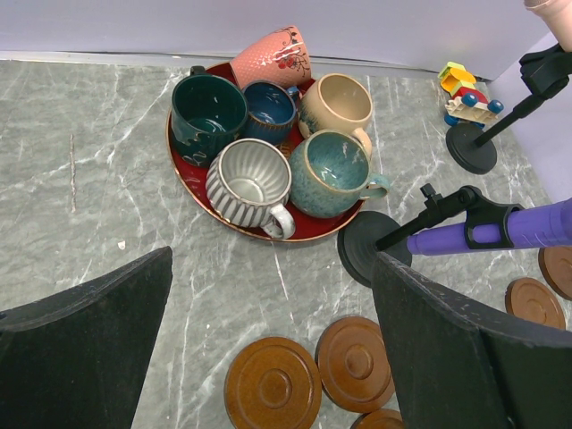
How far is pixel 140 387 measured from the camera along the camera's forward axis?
12.0 centimetres

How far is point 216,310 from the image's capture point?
40.3 cm

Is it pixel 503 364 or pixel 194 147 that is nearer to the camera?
pixel 503 364

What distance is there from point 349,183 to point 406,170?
178mm

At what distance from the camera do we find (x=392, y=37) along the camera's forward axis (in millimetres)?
650

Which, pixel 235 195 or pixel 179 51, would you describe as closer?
pixel 235 195

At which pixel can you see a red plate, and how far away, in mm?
(313, 229), 473 mm

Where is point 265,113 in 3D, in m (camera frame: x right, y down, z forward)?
(-0.027, -0.148, 0.500)

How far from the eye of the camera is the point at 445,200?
14.15 inches

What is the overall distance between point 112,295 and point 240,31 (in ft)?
1.81

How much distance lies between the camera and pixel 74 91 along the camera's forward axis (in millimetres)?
456

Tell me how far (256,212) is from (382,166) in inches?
10.97

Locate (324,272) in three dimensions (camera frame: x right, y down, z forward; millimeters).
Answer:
(53, 74, 467)

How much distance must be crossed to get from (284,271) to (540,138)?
0.66 metres

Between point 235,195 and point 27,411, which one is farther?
point 235,195

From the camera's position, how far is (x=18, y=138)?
408mm

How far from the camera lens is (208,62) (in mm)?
562

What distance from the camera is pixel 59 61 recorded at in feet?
1.53

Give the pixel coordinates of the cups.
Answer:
(250, 183)
